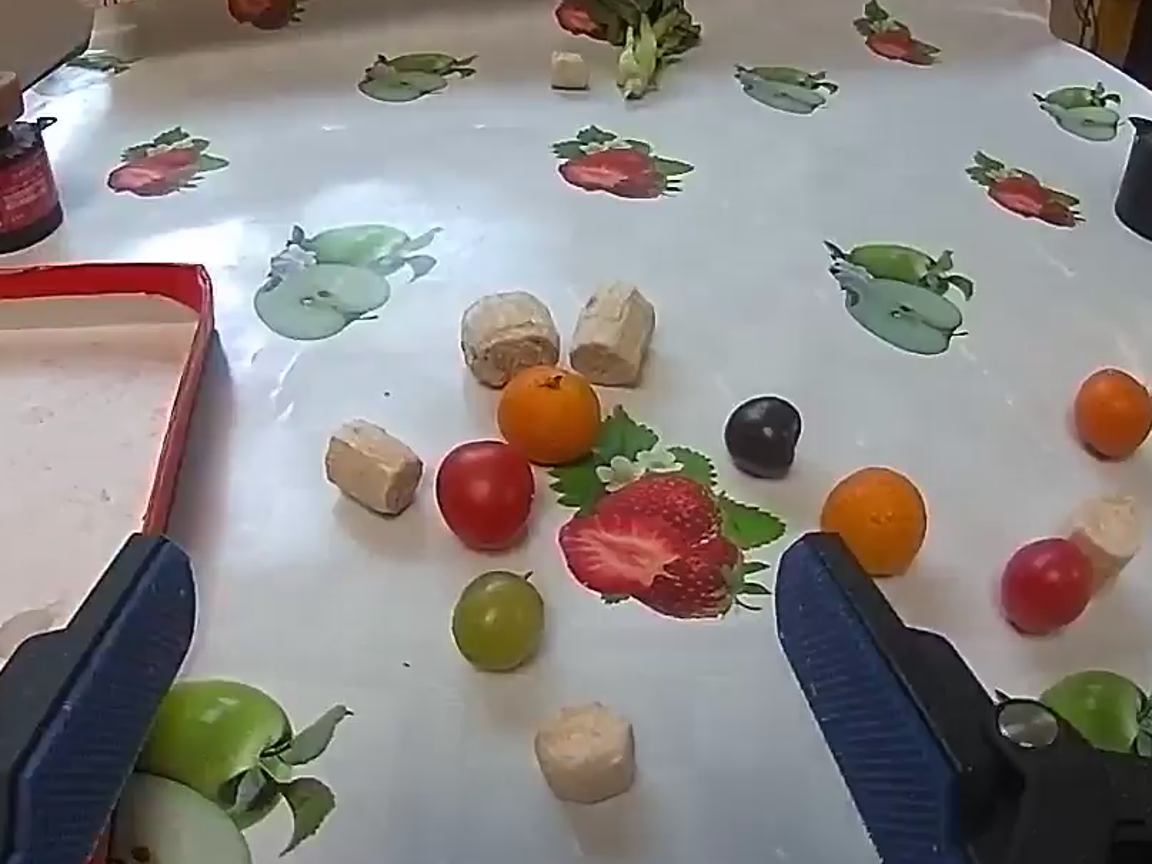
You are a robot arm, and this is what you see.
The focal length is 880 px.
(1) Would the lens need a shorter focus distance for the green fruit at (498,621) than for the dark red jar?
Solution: yes
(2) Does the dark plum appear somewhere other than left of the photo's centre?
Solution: yes
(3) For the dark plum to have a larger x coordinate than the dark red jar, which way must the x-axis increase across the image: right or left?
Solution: right
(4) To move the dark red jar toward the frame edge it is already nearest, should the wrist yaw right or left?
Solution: right
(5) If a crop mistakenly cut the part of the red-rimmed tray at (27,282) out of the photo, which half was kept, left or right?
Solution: right
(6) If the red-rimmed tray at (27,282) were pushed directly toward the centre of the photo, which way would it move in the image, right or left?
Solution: right
